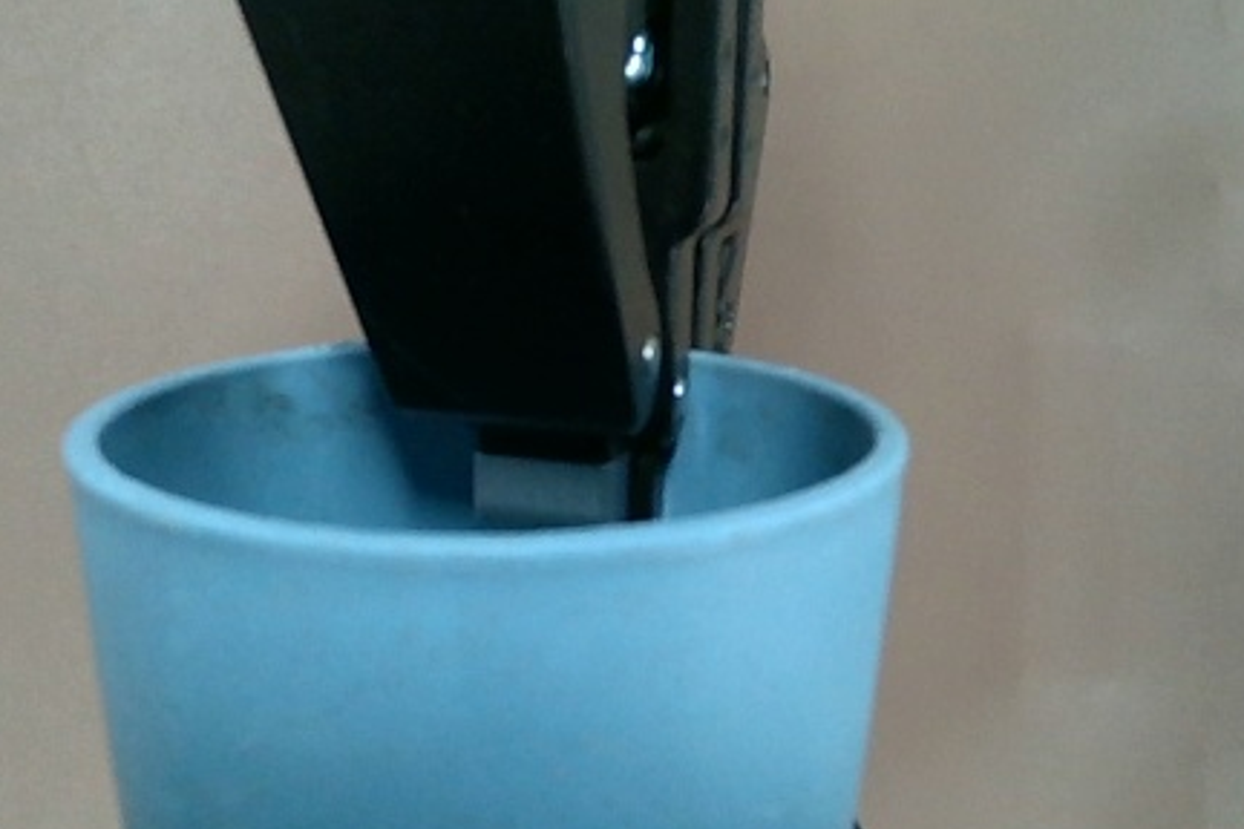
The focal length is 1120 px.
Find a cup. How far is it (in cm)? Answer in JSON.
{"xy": [485, 798], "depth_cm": 8.1}
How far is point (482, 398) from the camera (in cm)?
11.4
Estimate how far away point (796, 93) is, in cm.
51.4
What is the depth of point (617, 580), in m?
0.078
